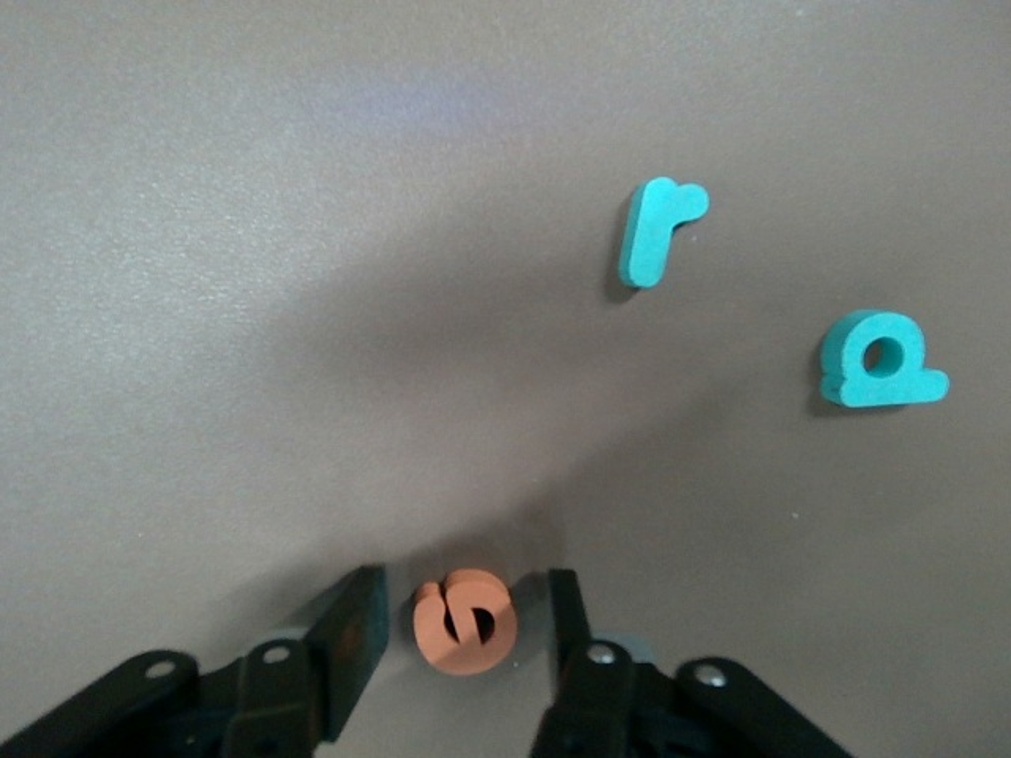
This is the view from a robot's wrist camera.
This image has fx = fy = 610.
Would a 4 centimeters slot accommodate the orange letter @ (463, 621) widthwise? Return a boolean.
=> True
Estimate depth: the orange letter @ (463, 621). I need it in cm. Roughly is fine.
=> 15 centimeters
